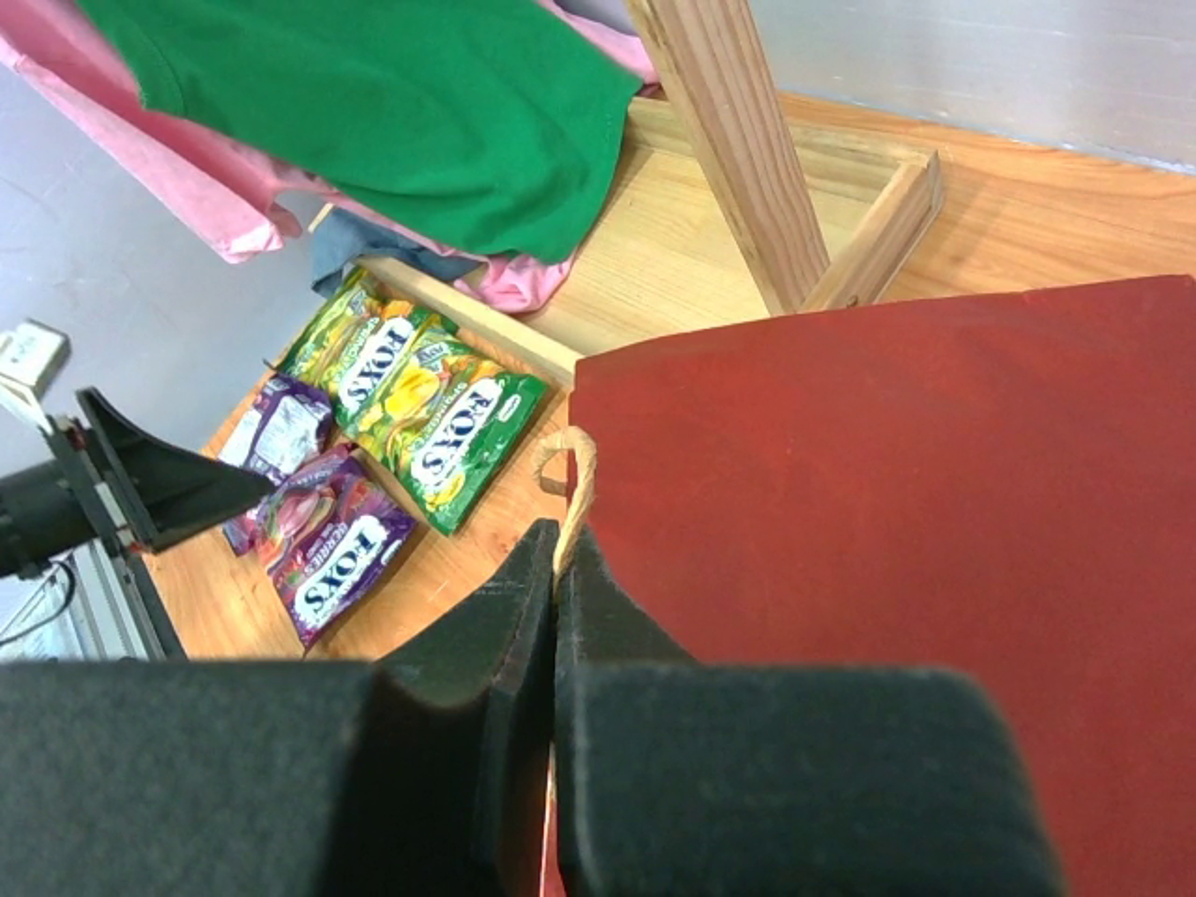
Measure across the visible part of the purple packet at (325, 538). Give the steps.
True size ≈ 11.8 cm
Edges: (274, 585), (380, 488)
Apparent size = √((380 - 274)² + (585 - 488)²) = 144 px
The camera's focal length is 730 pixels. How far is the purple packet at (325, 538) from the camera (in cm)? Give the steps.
Distance from the camera = focal length × true size / apparent size = 730 × 11.8 / 144 = 59.8 cm
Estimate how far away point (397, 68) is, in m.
0.583
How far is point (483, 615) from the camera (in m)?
0.094
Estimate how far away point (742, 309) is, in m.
0.521
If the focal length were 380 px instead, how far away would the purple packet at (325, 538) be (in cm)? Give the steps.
Distance from the camera = focal length × true size / apparent size = 380 × 11.8 / 144 = 31.1 cm
